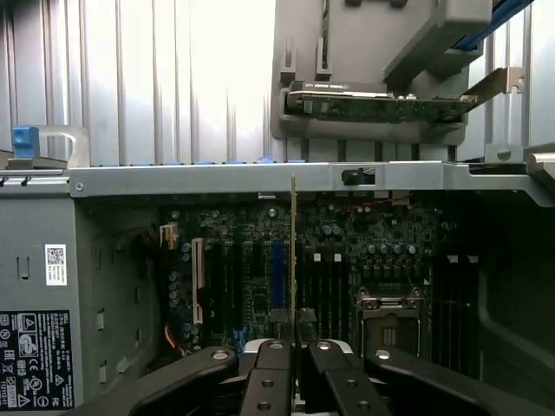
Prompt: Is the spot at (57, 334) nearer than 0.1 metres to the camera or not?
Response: No

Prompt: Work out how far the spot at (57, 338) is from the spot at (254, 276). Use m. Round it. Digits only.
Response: 0.18

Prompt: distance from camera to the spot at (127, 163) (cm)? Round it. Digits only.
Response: 37

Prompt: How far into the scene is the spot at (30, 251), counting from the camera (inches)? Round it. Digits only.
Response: 8

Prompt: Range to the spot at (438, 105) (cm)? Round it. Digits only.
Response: 29

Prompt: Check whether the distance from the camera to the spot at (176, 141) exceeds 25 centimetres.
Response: Yes

